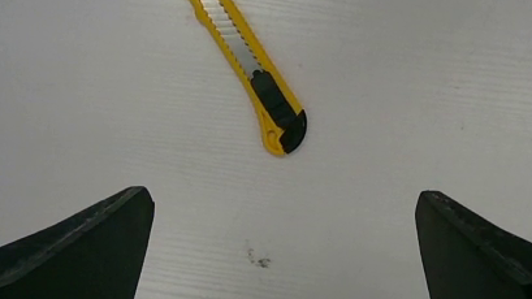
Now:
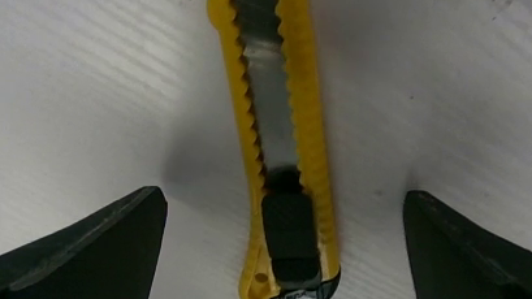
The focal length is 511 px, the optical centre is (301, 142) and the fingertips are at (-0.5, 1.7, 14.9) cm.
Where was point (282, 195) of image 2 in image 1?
[258, 77]
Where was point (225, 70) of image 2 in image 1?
[213, 39]
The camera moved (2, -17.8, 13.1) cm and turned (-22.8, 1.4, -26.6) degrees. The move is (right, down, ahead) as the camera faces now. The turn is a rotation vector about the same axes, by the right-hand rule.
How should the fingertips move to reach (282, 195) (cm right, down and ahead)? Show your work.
In image 1: (258, 77)
Lens distortion: small
Without the rotation = (258, 77) rotated by (22.8, -1.4, 26.6) degrees = (329, -164)
Disparity in y = -164 - 195 = -359 px
Pixels from centre = -164 - 142 = -306 px
Depth = (focal length · move down - pixels from centre · move ahead) / disparity = (511 · (-17.8) - (-306) · 13.1) / (-359) = (-9095.8 - (-4008.6)) / (-359) = -5087.2 / (-359) = 14.2 cm
Right of the camera = (x - centre x) · depth / focal length = (282 - 301) · 14.2 / 511 = -0.5 cm
Down from the camera = (y - centre y) · depth / focal length = (195 - 142) · 14.2 / 511 = 1.5 cm
Offset = (right, down, depth) - fingertips = (-0.5, 1.5, 14.2) - (-0.5, 1.7, 14.9) = (0.0, -0.2, -0.7) cm
Between the fingers? yes
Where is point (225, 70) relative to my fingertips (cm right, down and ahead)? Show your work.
In image 1: (213, 39)
Lens distortion: small
Without the rotation = (213, 39) rotated by (22.8, -1.4, 26.6) degrees = (302, -239)
Disparity in y = -239 - 70 = -309 px
Pixels from centre = -239 - 142 = -381 px
Depth = (focal length · move down - pixels from centre · move ahead) / disparity = (511 · (-17.8) - (-381) · 13.1) / (-309) = (-9095.8 - (-4991.1)) / (-309) = -4104.7 / (-309) = 13.3 cm
Right of the camera = (x - centre x) · depth / focal length = (225 - 301) · 13.3 / 511 = -2.0 cm
Down from the camera = (y - centre y) · depth / focal length = (70 - 142) · 13.3 / 511 = -1.9 cm
Offset = (right, down, depth) - fingertips = (-2.0, -1.9, 13.3) - (-0.5, 1.7, 14.9) = (-1.5, -3.6, -1.6) cm
Between the fingers? no
